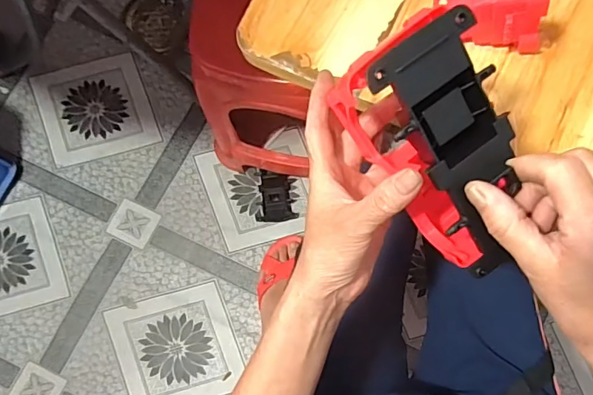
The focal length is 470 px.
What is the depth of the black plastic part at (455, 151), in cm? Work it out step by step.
Edges: (397, 43), (508, 258)
Real size ~ 14.4 cm
Size in the image = sqrt((508 - 397)**2 + (258 - 43)**2) = 242 px
Depth = focal length * real size / size in the image = 470 * 14.4 / 242 = 28.0 cm
